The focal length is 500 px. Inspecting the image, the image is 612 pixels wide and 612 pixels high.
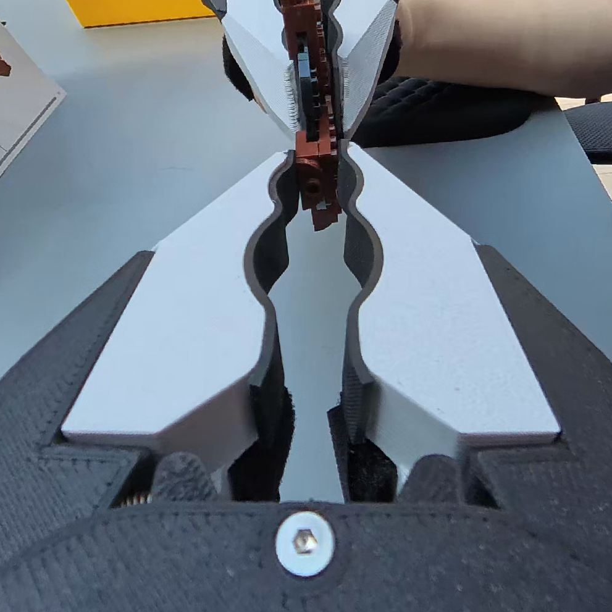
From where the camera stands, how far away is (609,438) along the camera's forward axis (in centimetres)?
6.7

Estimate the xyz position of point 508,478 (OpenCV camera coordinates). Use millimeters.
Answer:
(24, 19, 65)

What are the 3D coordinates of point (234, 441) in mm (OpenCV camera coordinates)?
(-10, 18, 79)

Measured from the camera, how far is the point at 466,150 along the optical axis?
33.1 cm

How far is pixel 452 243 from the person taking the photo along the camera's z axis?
0.095 m

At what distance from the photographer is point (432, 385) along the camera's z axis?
7.4 centimetres

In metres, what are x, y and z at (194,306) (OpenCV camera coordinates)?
(-0.018, -0.001, 0.085)

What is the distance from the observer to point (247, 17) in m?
0.161

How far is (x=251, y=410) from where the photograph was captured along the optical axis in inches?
3.02

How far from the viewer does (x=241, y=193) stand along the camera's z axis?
0.357ft

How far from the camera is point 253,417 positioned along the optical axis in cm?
7.8

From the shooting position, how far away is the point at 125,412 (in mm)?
72

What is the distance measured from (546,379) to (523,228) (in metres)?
0.241
